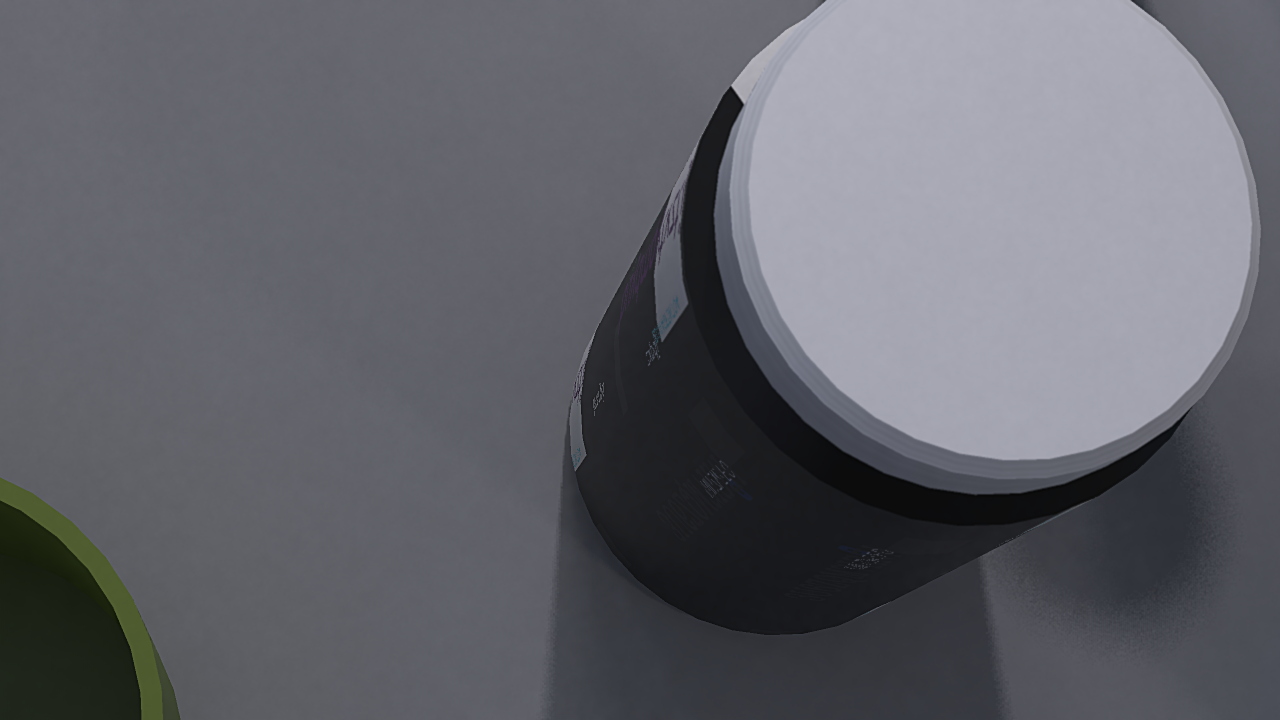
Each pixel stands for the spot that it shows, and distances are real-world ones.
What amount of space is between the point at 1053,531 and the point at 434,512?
11.6cm

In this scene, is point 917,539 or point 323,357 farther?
point 323,357

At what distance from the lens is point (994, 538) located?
1.074 feet

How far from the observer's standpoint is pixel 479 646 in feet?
1.412

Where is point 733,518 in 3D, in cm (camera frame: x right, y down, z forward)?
(1.4, 2.3, 35.2)

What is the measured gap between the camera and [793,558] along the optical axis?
1.166 feet

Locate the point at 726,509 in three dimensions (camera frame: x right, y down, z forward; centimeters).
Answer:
(1.3, 2.2, 35.1)

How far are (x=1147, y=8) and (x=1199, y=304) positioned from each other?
19.1 cm

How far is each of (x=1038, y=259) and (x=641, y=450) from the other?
0.092 m

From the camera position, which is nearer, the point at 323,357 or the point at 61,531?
the point at 61,531

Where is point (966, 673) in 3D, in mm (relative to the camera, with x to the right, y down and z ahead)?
(60, 58, 442)

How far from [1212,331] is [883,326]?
42mm

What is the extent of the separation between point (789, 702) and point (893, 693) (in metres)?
0.020

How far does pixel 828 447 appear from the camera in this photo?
30.7 centimetres

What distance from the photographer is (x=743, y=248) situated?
29.5 cm

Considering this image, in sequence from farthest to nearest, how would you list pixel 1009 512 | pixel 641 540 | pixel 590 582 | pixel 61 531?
pixel 590 582
pixel 641 540
pixel 61 531
pixel 1009 512

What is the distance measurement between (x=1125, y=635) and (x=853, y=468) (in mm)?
159

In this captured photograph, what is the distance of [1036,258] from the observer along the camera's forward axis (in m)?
0.299

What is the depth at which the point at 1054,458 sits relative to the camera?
29.3cm

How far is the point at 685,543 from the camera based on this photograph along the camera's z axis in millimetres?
385

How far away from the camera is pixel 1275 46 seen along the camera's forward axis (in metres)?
0.480

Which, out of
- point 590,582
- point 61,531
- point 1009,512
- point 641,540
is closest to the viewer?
point 1009,512
